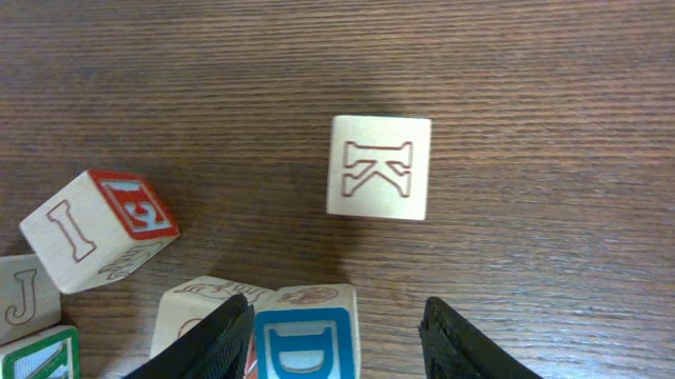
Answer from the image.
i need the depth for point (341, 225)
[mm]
Close to 134 mm.
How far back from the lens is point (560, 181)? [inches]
Its depth is about 5.0 in.
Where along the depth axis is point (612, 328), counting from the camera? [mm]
Looks like 123 mm.
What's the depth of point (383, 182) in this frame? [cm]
Estimated at 10.3 cm.
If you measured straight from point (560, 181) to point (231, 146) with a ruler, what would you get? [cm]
12.8 cm
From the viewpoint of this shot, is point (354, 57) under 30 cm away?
Yes
